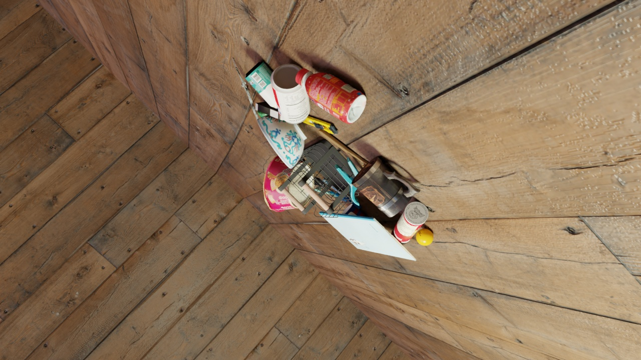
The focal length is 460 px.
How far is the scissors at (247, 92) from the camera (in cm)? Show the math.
Edge pixels: (232, 58), (258, 118)
Physical size parallel to the image plane ≈ 16.8 cm
Apparent size = √((258 − 232)² + (118 − 58)²) = 65 px
Distance from the camera = focal length × physical size ÷ apparent size = 460 × 16.8 ÷ 65 = 118.9 cm
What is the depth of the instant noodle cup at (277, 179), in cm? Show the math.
Edge pixels: (274, 157), (283, 211)
Physical size parallel to the image plane ≈ 16.3 cm
Apparent size = √((283 − 274)² + (211 − 157)²) = 55 px
Distance from the camera = focal length × physical size ÷ apparent size = 460 × 16.3 ÷ 55 = 136.3 cm
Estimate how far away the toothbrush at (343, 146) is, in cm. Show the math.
Edge pixels: (318, 129), (366, 165)
Physical size parallel to the image plane ≈ 13.7 cm
Apparent size = √((366 − 318)² + (165 − 129)²) = 60 px
Distance from the camera = focal length × physical size ÷ apparent size = 460 × 13.7 ÷ 60 = 105.0 cm
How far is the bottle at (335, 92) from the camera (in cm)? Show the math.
Edge pixels: (296, 73), (362, 113)
Physical size parallel to the image plane ≈ 14.0 cm
Apparent size = √((362 − 296)² + (113 − 73)²) = 77 px
Distance from the camera = focal length × physical size ÷ apparent size = 460 × 14.0 ÷ 77 = 83.6 cm
